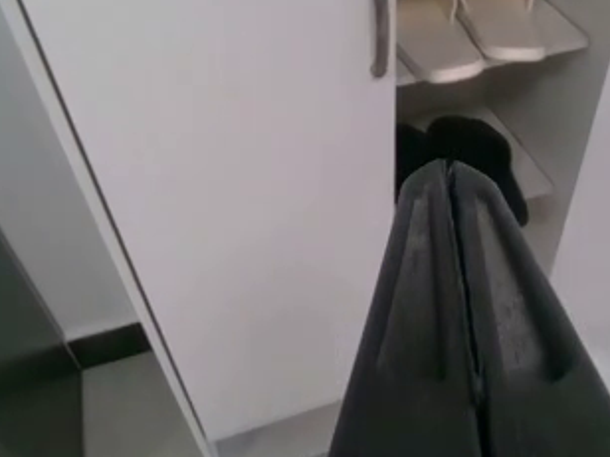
Is the black slippers located at [470, 145] out past 31 cm from the camera?
Yes.
Out of the point at [133, 226] and the point at [361, 16], which one is the farther away? Reply in plain English.
My answer is the point at [133, 226].
What distance separates the point at [305, 135] from the camera? No need to be exact. Reply in plain English.
48 cm from the camera.
So how much further back is the point at [8, 208] than the point at [153, 129], then? No need to be exact. Reply in plain English.
Just about 30 cm.
What is the depth value of the point at [191, 111]? No need to be exact. Reply in plain English.
Close to 44 cm.
